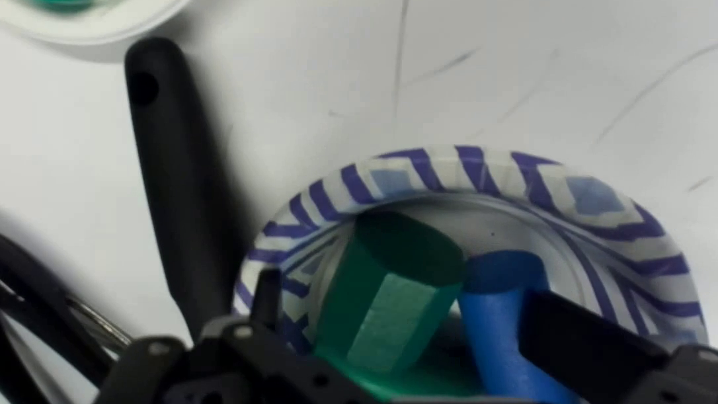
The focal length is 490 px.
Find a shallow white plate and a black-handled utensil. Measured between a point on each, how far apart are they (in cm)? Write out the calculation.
Shallow white plate: at (123, 16), depth: about 16.1 cm
Black-handled utensil: at (202, 244), depth: about 17.3 cm
Difference in the image plane: about 8.0 cm
Depth difference = 17.3 - 16.1 = 1.2 cm
Total distance = sqrt(difference in the image plane^2 + depth difference^2) = sqrt(8.0^2 + 1.2^2) = 8.1 cm
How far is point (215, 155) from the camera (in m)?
0.174
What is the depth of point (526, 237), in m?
0.163
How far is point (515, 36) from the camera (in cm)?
14.7
